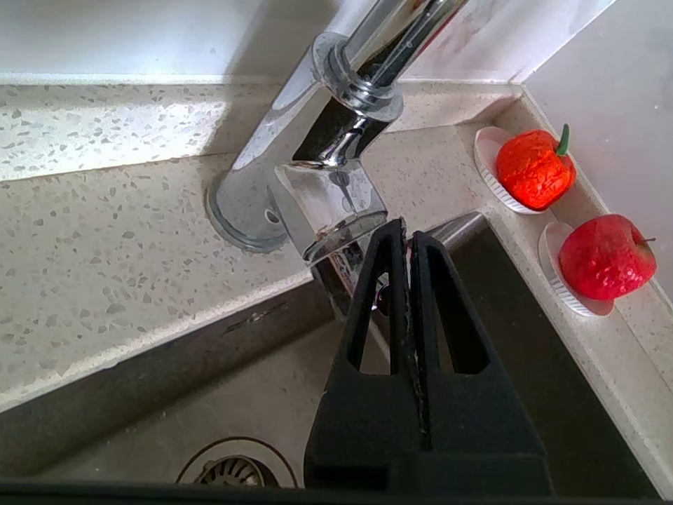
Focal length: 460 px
pixel x=514, y=28 distance to camera	39.4 centimetres
pixel x=141, y=108 vs pixel x=228, y=470 closest	Pixel x=141, y=108
distance camera to pixel x=171, y=27	20.1 centimetres
3D distance between pixel x=569, y=383 and pixel x=228, y=470	32.8 centimetres
nearer of pixel x=14, y=370 and pixel x=569, y=383	Pixel x=14, y=370
